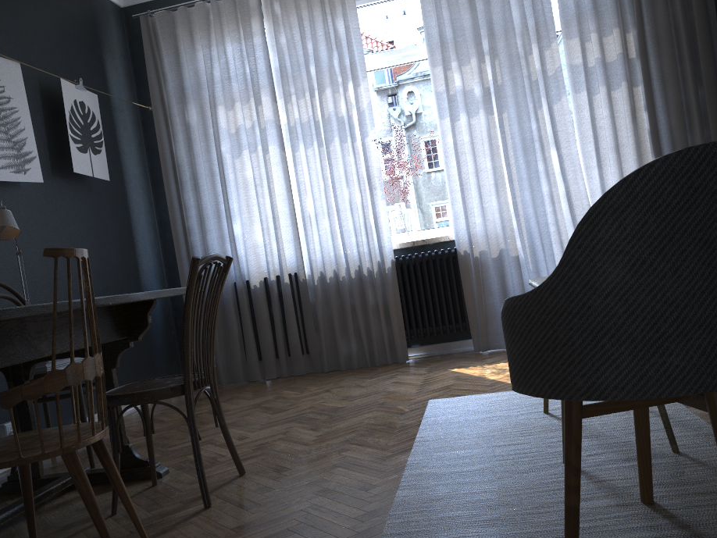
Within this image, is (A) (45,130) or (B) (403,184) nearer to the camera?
(A) (45,130)

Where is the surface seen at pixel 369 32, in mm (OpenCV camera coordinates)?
(84, -1765, 5229)

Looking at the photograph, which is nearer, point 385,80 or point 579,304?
point 579,304

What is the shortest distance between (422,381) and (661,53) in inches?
104

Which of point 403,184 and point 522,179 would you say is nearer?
point 522,179

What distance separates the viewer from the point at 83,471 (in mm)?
1671

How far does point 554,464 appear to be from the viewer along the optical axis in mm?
2108

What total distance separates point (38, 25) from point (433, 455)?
140 inches

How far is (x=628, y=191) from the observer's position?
1.27 meters

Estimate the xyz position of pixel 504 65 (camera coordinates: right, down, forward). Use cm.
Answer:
(98, -137, 469)

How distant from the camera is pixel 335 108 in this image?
16.0ft

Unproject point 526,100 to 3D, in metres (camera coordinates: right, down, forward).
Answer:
(1.11, -1.11, 4.62)

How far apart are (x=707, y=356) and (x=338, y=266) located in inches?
145

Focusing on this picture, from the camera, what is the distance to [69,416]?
3879 millimetres

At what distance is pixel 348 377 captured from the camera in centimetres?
455

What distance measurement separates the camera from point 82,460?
3.23 m

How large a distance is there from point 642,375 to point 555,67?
3.72 metres

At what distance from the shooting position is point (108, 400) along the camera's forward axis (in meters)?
2.29

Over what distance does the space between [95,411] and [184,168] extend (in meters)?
1.91

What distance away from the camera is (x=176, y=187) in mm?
5113

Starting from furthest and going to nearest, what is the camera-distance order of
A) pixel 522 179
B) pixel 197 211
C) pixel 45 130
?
pixel 197 211 > pixel 522 179 > pixel 45 130

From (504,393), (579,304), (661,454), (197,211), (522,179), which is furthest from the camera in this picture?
(197,211)

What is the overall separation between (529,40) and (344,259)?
6.26 ft
